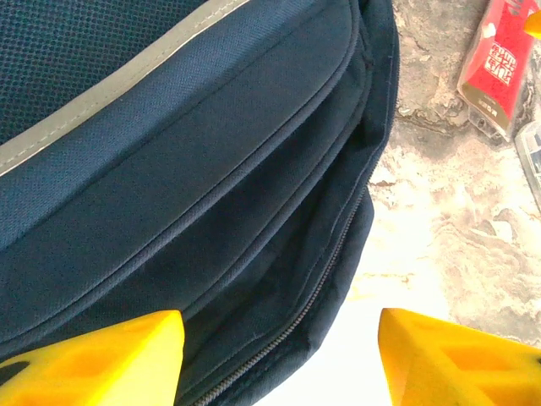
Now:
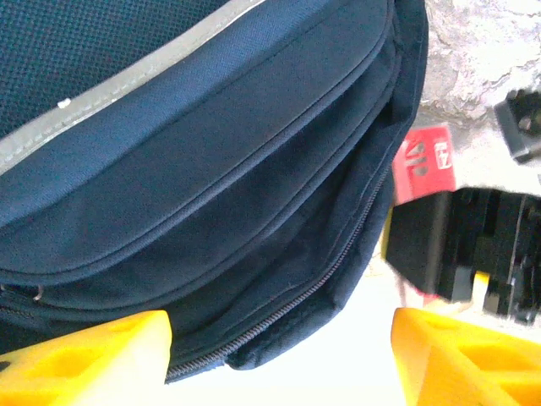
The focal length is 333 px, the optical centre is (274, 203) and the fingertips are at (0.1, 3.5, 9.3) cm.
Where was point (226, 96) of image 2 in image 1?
[173, 133]
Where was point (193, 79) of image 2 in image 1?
[133, 118]
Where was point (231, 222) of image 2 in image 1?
[187, 269]
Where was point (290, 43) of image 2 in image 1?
[245, 68]
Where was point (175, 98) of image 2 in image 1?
[113, 140]
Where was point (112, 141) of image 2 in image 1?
[43, 193]
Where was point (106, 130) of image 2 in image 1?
[34, 182]
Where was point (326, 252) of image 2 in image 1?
[296, 291]
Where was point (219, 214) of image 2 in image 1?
[173, 262]
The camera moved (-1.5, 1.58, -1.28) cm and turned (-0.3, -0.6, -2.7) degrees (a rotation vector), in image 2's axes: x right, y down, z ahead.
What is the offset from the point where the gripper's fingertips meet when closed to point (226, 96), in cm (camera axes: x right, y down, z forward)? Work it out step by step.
Same point in image 1: (173, 133)
Lens distortion: small
With the camera's turn undone = (173, 133) rotated by (0.3, 0.6, 2.7) degrees = (180, 127)
Parallax in x = 180 − 226 = -46 px
Pixels from centre = 180 − 274 = -94 px
Depth = (focal length × move right − pixels from centre × move ahead) / parallax = (333 × (-1.5) − (-94) × (-1.28)) / (-46) = (-499.5 − 120.32) / (-46) = -619.82 / (-46) = 13.5 cm
Right of the camera = (x − centre x) × depth / focal length = (226 − 274) × 13.5 / 333 = -1.9 cm
Down from the camera = (y − centre y) × depth / focal length = (96 − 203) × 13.5 / 333 = -4.3 cm
Offset = (right, down, depth) − fingertips = (-1.9, -4.3, 13.5) − (0.1, 3.5, 9.3) = (-2.0, -7.8, 4.2) cm
If I closed now, would that point be between the fingertips? no
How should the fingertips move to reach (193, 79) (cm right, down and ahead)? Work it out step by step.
Same point in image 1: (133, 118)
Lens distortion: small
With the camera's turn undone = (133, 118) rotated by (0.3, 0.6, 2.7) degrees = (141, 110)
Parallax in x = 141 − 193 = -52 px
Pixels from centre = 141 − 274 = -133 px
Depth = (focal length × move right − pixels from centre × move ahead) / parallax = (333 × (-1.5) − (-133) × (-1.28)) / (-52) = (-499.5 − 170.24) / (-52) = -669.74 / (-52) = 12.9 cm
Right of the camera = (x − centre x) × depth / focal length = (193 − 274) × 12.9 / 333 = -3.1 cm
Down from the camera = (y − centre y) × depth / focal length = (79 − 203) × 12.9 / 333 = -4.8 cm
Offset = (right, down, depth) − fingertips = (-3.1, -4.8, 12.9) − (0.1, 3.5, 9.3) = (-3.2, -8.3, 3.6) cm
If I closed now, would that point be between the fingertips? no
